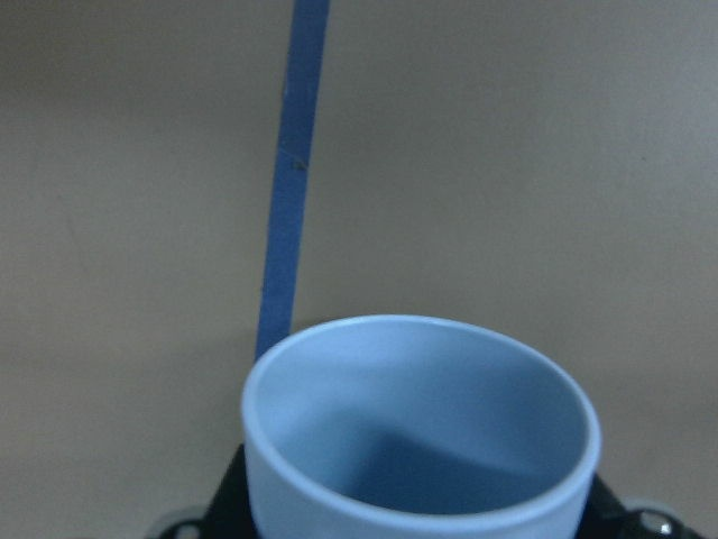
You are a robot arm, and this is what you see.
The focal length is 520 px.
> Camera-to-point at [55, 211] range, in cm? Return JSON.
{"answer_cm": 15.8}
> If I drew a straight line from the point at [53, 490] to the cup at [449, 427], how long would it be, in cm? Return JSON.
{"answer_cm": 13.1}
> So is the point at [53, 490] further from the camera than 30cm, would you say? Return JSON.
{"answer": false}
> What's the depth to the cup at [449, 427], in cm? Return JSON.
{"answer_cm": 15.6}
> Could you estimate how far the point at [393, 173] is from the camera, in cm? Return JSON.
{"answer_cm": 16.2}
> Find the distance between the point at [543, 58] and the camera. (in cm) Return JSON.
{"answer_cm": 15.9}
